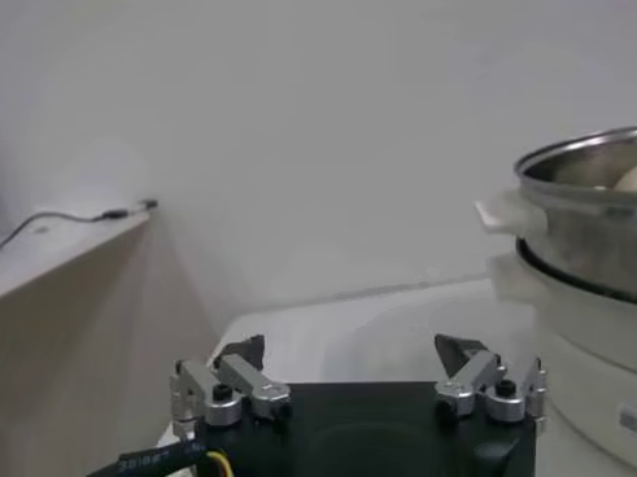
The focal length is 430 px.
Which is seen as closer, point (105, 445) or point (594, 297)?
point (594, 297)

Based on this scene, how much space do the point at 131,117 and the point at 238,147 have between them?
0.575ft

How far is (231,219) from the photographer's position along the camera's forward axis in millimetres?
703

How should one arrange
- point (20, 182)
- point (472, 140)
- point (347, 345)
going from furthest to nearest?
point (20, 182) > point (472, 140) > point (347, 345)

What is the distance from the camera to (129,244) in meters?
0.729

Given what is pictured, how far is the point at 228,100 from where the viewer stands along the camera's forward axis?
2.147 ft

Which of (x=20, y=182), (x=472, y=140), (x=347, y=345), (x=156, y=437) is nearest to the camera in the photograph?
(x=347, y=345)

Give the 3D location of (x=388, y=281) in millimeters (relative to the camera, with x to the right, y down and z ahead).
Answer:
(116, 72, 703)

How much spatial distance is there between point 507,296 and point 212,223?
0.492 metres

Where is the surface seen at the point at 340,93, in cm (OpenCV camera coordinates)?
(3.3, -21.5, 63.4)

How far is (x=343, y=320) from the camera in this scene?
2.096 feet

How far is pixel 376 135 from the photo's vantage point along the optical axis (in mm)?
647

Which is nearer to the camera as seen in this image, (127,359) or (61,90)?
(61,90)

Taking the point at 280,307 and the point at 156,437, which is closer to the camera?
the point at 280,307

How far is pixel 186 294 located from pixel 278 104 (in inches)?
14.05

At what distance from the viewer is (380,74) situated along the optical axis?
2.033ft

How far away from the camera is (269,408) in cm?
15.3

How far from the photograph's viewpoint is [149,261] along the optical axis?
2.405 feet

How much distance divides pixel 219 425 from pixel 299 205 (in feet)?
1.799

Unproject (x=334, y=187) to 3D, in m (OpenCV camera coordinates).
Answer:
(0.025, -0.081, 0.673)

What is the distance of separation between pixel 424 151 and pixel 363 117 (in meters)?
0.106

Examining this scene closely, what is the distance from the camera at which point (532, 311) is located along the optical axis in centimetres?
54.8

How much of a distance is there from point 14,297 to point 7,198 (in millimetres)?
177
